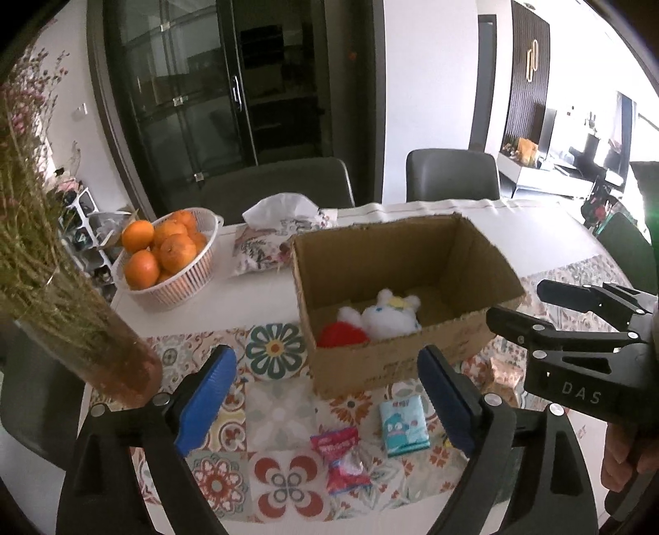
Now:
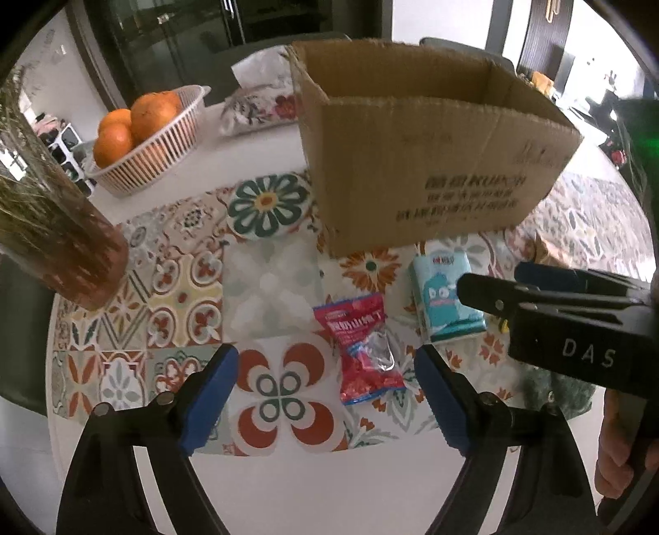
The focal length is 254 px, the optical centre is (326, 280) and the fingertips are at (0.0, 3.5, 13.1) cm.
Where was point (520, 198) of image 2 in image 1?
[468, 347]
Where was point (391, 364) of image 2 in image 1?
[361, 471]
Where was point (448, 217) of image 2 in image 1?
[407, 372]
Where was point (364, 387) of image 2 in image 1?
[342, 484]
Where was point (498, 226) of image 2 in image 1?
[455, 362]
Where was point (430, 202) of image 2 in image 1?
[389, 372]
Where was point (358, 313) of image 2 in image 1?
[339, 439]
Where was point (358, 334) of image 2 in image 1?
[339, 453]
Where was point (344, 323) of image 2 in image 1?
[330, 446]
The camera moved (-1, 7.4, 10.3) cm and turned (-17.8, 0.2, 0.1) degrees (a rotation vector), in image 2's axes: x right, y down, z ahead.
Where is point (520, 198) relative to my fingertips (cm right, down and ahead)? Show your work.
In image 1: (468, 347)
Lens distortion: too large to triangulate
Estimated depth ≈ 17.6 cm
Right of the camera ≈ 18.1 cm
Down from the camera ≈ -7.7 cm
From the fingertips = (right, down, depth) − fingertips = (18.1, -7.7, 17.6) − (0.0, 3.5, 13.1) = (18.1, -11.2, 4.5) cm
Would the fingertips close on that exact spot? no
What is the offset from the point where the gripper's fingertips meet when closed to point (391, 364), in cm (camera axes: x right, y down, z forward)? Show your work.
In image 1: (361, 471)
Lens distortion: too large to triangulate
Estimated depth ≈ 17.3 cm
Right of the camera ≈ 4.7 cm
Down from the camera ≈ 6.2 cm
From the fingertips = (right, down, depth) − fingertips = (4.7, 6.2, 17.3) − (0.0, 3.5, 13.1) = (4.7, 2.7, 4.2) cm
Would the fingertips close on that exact spot? no
